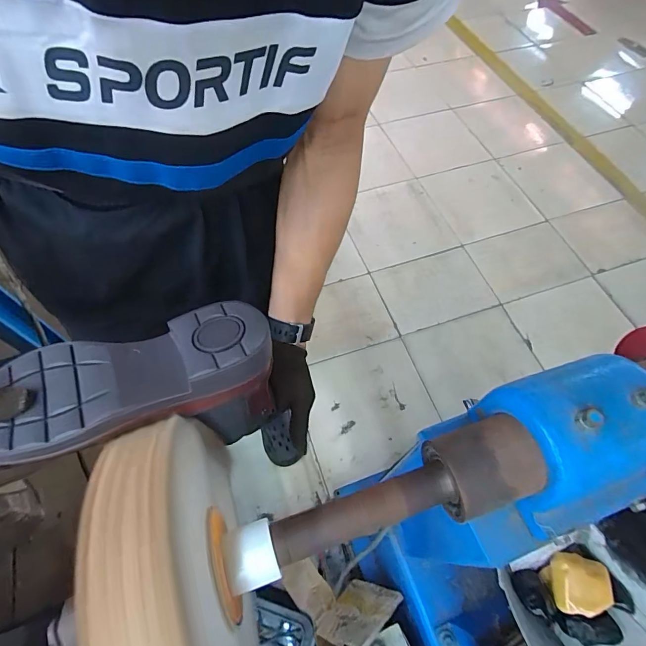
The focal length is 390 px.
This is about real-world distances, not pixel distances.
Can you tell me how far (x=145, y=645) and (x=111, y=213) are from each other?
31.7cm

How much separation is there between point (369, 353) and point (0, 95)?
3.855ft

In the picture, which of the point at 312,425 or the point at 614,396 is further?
the point at 312,425

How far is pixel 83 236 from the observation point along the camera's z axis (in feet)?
1.201

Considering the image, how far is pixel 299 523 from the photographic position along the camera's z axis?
33.2cm

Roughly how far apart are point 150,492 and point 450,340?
4.074ft

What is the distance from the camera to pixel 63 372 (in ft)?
1.022

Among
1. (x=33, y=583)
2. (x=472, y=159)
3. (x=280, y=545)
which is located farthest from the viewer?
(x=472, y=159)

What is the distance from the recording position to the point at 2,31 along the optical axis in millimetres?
161

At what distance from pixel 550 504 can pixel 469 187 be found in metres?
1.665

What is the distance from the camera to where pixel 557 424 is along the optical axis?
0.332 metres

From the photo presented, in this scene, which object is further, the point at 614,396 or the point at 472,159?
the point at 472,159

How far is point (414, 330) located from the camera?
1362 mm

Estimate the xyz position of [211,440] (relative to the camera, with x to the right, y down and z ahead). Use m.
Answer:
(-0.110, 0.116, 0.388)

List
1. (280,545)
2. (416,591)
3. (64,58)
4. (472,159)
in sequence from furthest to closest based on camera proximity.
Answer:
(472,159) > (416,591) > (280,545) > (64,58)

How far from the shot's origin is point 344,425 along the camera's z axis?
3.915ft

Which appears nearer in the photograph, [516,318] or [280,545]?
[280,545]

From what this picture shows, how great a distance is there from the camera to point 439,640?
64.9cm

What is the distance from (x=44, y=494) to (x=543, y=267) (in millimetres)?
1763

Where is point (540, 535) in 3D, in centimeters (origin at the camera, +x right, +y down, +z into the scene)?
(20.7, 20.2, 37.4)

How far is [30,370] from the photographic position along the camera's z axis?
1.039 feet

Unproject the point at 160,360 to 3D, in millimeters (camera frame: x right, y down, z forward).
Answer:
(-136, 32, 329)

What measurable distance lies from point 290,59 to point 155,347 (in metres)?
0.241
